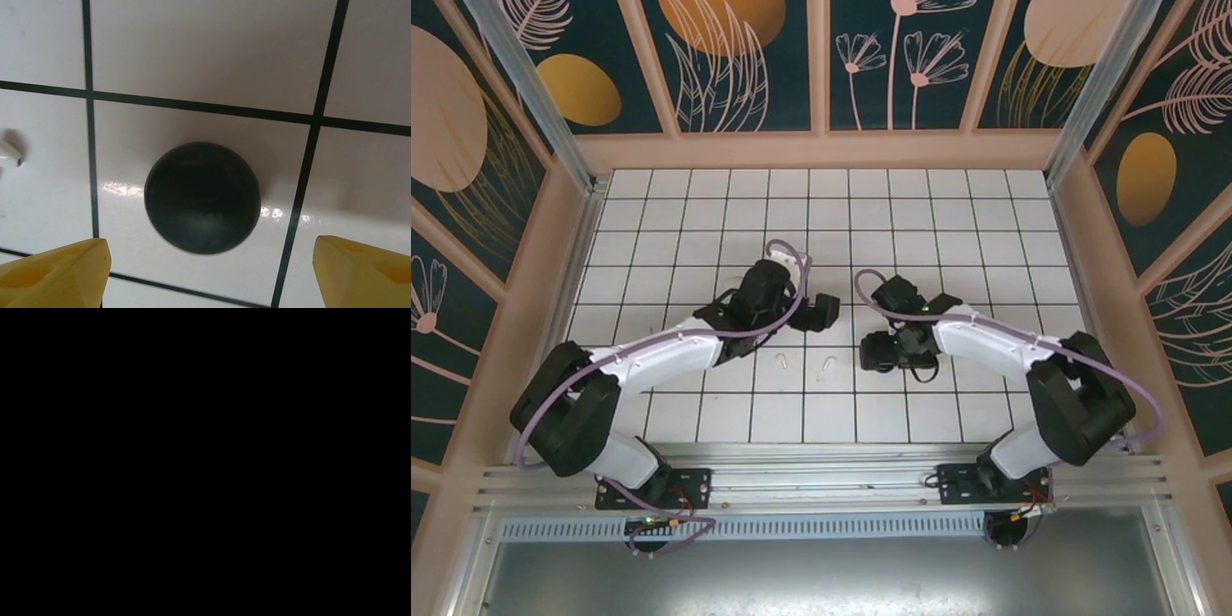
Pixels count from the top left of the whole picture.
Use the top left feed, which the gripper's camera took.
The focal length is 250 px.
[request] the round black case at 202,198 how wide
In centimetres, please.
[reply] 4.9 centimetres.
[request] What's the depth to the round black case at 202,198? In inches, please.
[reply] 4.0 inches.
